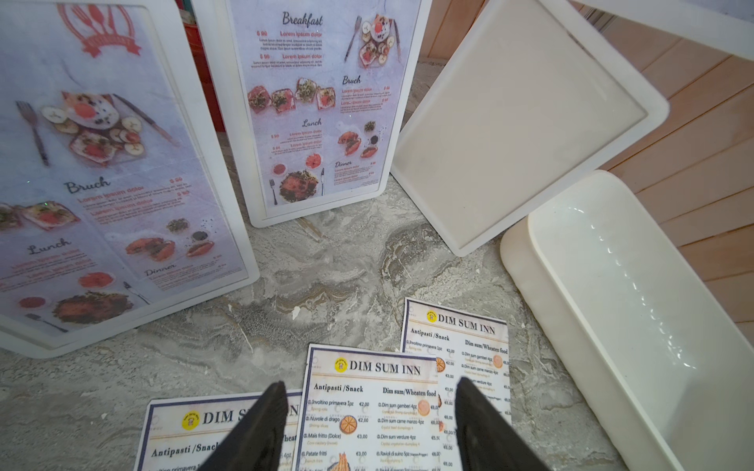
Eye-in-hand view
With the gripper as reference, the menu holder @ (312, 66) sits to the left.
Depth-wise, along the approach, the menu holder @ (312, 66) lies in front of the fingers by 7 in.
